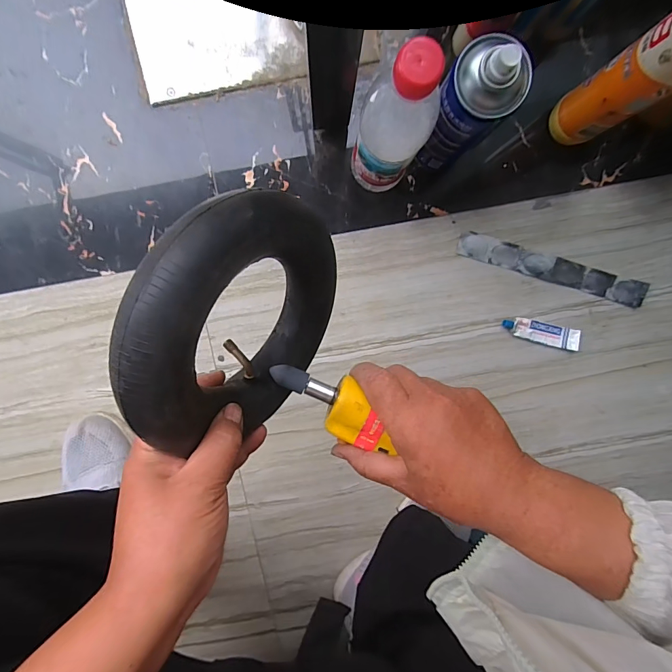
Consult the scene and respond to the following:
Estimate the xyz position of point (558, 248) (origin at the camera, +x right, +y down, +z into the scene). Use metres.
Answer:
(0.285, -0.112, 0.497)

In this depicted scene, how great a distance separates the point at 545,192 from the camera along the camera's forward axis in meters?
0.49

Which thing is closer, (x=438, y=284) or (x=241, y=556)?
(x=438, y=284)

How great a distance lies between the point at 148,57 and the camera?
0.45 meters

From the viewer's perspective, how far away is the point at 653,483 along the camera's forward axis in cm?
55.4

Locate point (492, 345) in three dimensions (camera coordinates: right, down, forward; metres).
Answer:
(0.206, 0.012, 0.510)

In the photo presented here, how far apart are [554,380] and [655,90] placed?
12.84 inches

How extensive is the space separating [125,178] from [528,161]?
49.7 centimetres

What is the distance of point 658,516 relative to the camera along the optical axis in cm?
23.5

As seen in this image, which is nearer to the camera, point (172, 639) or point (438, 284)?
point (172, 639)

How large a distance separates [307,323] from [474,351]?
0.29 metres

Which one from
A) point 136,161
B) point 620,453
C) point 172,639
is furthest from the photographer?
point 620,453

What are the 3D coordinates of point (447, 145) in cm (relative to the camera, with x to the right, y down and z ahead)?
(11.7, -20.0, 40.8)

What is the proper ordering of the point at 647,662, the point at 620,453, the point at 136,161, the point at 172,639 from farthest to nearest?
the point at 620,453 → the point at 136,161 → the point at 172,639 → the point at 647,662

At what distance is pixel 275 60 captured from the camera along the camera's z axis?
45.9 centimetres

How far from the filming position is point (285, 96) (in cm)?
46.7

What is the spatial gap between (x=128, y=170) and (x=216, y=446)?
15.95 inches

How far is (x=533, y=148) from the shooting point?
483mm

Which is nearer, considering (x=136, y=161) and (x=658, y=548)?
(x=658, y=548)

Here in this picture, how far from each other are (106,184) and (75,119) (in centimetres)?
8.1

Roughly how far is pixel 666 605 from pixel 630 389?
0.39 meters

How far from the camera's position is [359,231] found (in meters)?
0.49

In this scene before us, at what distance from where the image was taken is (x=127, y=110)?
0.47 meters
